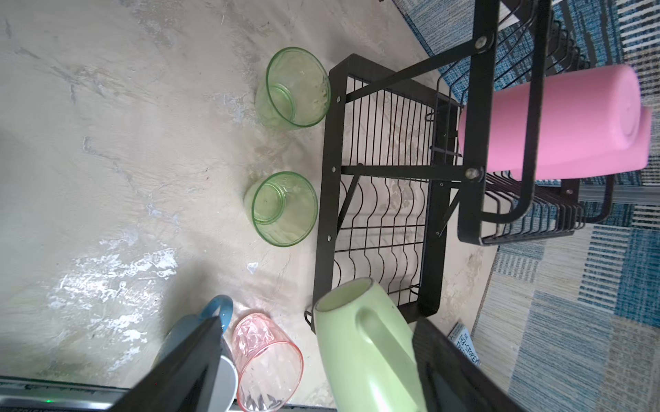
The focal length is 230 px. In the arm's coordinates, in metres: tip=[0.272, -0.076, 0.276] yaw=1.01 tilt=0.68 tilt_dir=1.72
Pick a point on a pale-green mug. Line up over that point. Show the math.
Pale-green mug: at (363, 329)
Going straight down, the gripper lands at: (219, 231)
Gap right in the picture ~ 0.060 m
Gap up in the picture ~ -0.038 m
Picture right, in the arm's axes = (cos(yaw), sin(yaw)) = (cos(1.01), sin(1.01)) = (0.532, 0.847)
Picture up, in the arm's axes = (-sin(yaw), cos(yaw)) = (-0.847, 0.532)
Move = gap right * picture right + gap up * picture up = 0.060 * (0.532, 0.847) + (-0.038) * (-0.847, 0.532) = (0.064, 0.031) m
Goal = tip + move = (0.272, -0.076) + (0.064, 0.031) = (0.336, -0.045) m
Length of the move = sqrt(0.064**2 + 0.031**2) = 0.071 m
Lined up before moving (within 0.02 m)? 0.071 >= 0.02, so no
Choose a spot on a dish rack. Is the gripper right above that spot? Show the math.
Dish rack: at (404, 152)
Going straight down, the gripper lands at: (219, 231)
Gap right in the picture ~ 0.355 m
Gap up in the picture ~ 0.126 m
Picture right, in the arm's axes = (cos(yaw), sin(yaw)) = (cos(1.01), sin(1.01)) = (0.532, 0.847)
Picture up, in the arm's axes = (-sin(yaw), cos(yaw)) = (-0.847, 0.532)
Move = gap right * picture right + gap up * picture up = 0.355 * (0.532, 0.847) + 0.126 * (-0.847, 0.532) = (0.082, 0.368) m
Goal = tip + move = (0.272, -0.076) + (0.082, 0.368) = (0.354, 0.292) m
Length of the move = sqrt(0.082**2 + 0.368**2) = 0.377 m
Lined up (within 0.02 m)? 0.377 >= 0.02, so no
